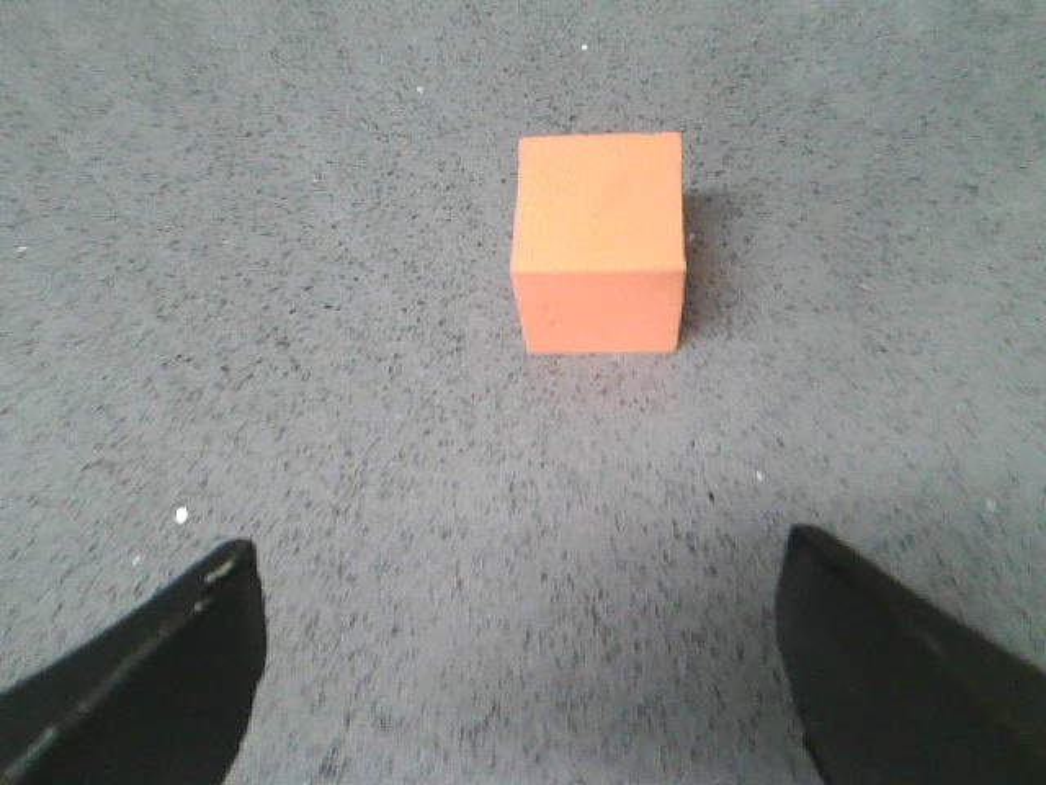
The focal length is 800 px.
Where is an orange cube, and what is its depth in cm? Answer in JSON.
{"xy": [597, 244], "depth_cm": 27.5}
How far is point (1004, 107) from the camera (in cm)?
35.7
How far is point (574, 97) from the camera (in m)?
0.389
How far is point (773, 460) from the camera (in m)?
0.298
